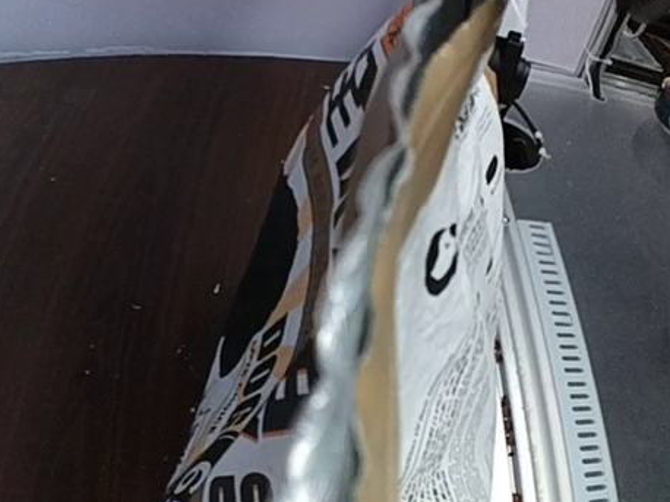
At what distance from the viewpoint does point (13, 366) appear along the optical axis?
1.086 ft

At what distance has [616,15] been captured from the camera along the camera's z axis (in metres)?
0.573

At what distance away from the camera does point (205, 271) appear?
15.87 inches

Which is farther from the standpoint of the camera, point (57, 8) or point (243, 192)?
point (57, 8)

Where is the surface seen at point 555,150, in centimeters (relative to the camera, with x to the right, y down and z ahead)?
(26.4, -12.2, 54.3)

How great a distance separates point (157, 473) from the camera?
29.8 cm

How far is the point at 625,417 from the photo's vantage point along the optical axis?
1.116 feet

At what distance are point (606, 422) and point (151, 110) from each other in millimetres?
561

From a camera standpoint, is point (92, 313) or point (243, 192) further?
point (243, 192)

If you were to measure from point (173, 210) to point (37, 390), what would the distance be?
203 mm

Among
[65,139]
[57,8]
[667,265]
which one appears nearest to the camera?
[667,265]

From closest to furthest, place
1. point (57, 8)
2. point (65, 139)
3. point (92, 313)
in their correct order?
point (92, 313), point (65, 139), point (57, 8)

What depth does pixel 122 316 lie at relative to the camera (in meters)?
0.369

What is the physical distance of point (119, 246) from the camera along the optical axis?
41.2 cm

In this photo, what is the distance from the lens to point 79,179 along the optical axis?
0.459 m

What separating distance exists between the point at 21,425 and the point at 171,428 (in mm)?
122

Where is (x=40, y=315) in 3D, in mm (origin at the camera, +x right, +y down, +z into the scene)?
(-248, 53, 362)

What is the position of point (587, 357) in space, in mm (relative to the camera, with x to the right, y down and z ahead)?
(214, 91, 374)

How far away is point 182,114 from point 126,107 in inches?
2.98

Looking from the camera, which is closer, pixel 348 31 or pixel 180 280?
pixel 180 280

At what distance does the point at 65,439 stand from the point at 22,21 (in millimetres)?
647

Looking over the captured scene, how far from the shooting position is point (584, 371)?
0.367 m

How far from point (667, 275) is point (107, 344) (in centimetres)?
53.6
